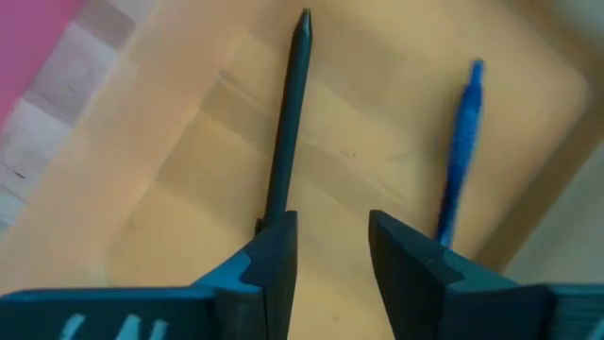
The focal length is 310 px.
Q1. Euclidean distance, fingertips → the blue pen at (462, 150)? Answer in a sentence.
A1. I estimate 0.096m.

Q2. how far is the black pen at (288, 132) off the gripper line vertically in the hand cam
Tell me briefly.
A2. About 0.020m up.

Q3. Estimate the left/right move needed to align the gripper with the black pen at (288, 132). Tell me briefly.
A3. Estimate: 0.020m left.

Q4. Along the tool's pointing axis, how far past the tip is the black pen at (288, 132)? Tell me briefly.
A4. About 0.054m along the axis.

